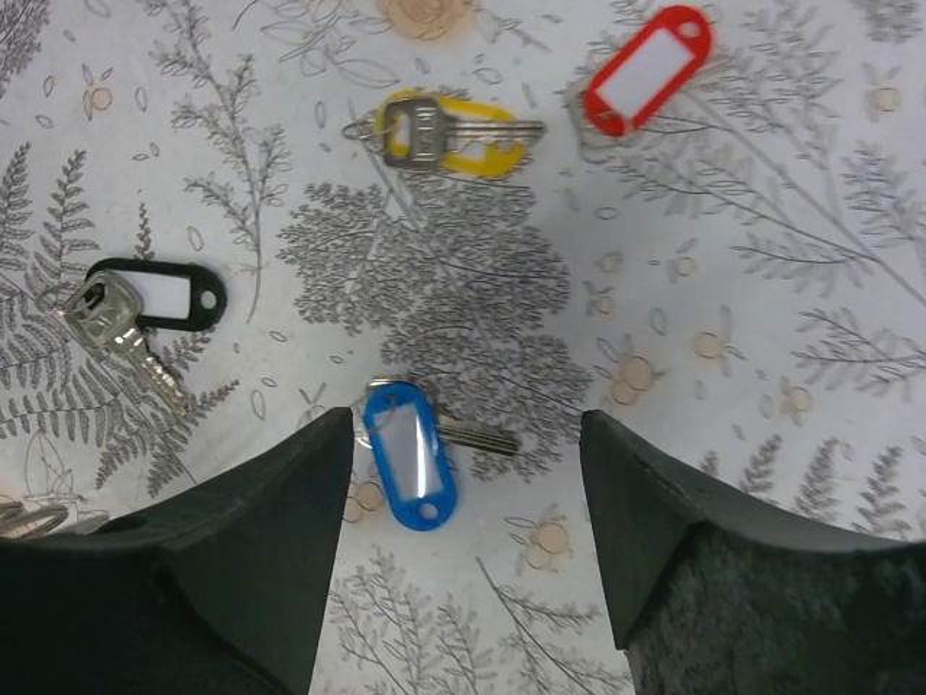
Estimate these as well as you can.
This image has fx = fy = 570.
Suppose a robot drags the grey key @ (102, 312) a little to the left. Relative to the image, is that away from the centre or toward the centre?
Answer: away from the centre
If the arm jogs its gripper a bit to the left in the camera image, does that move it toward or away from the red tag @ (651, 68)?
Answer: away from
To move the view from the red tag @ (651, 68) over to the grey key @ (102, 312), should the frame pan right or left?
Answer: left
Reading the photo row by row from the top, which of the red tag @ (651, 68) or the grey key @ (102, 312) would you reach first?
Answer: the red tag
